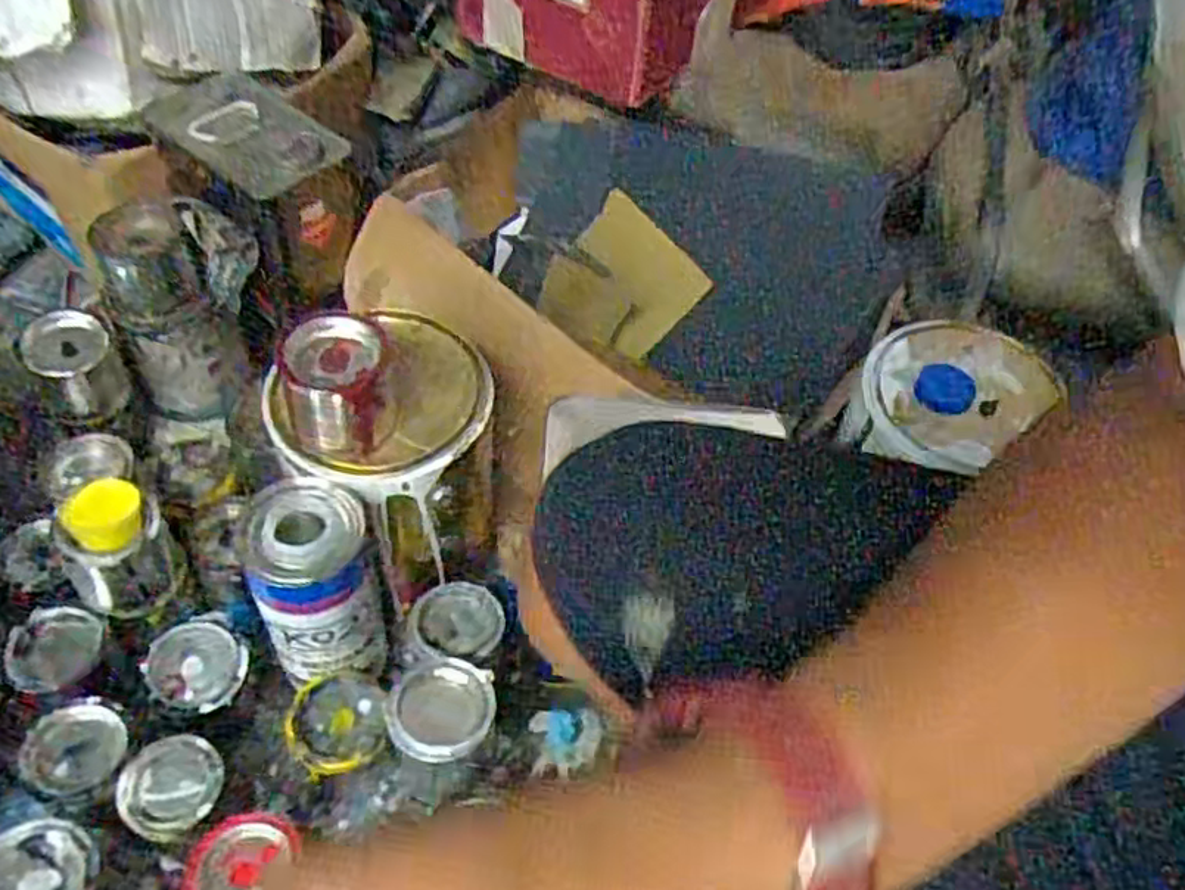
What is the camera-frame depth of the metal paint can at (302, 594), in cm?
65.3
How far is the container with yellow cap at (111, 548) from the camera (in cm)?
67.6
